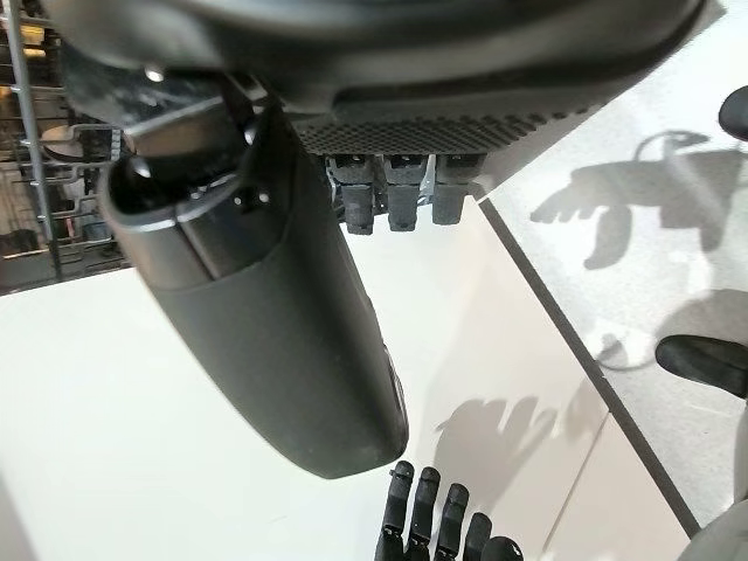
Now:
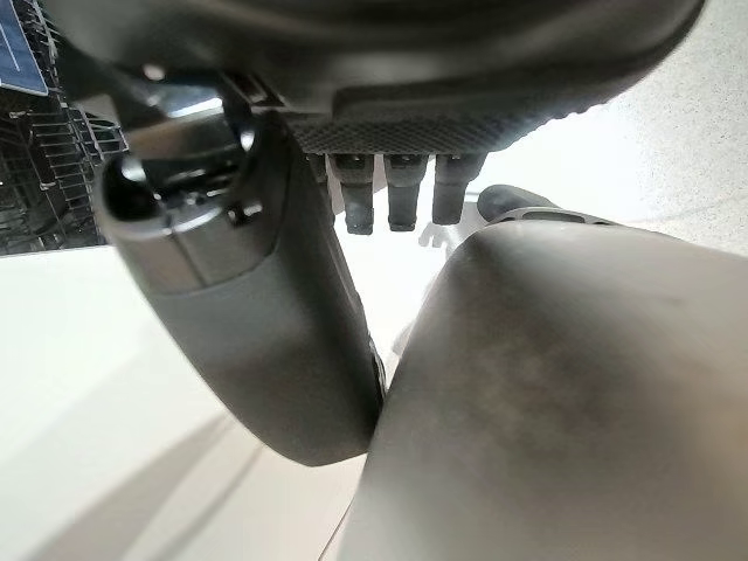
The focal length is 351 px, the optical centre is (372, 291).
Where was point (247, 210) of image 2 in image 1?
moved
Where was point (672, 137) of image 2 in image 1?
out of view
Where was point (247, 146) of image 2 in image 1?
moved
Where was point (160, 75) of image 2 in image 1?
on the gripper
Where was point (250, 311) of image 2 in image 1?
moved
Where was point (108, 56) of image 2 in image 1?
on the gripper
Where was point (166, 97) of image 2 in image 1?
moved
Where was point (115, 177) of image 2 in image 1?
on the gripper
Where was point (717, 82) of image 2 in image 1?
out of view
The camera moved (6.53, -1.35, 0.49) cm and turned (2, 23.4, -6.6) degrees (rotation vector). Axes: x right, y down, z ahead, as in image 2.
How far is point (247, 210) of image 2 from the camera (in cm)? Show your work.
Same point in image 1: it moved, so can't triangulate
Depth by eye: about 4.7 cm
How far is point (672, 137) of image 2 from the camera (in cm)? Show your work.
Same point in image 1: out of view, so can't triangulate
Depth by eye: about 53.6 cm
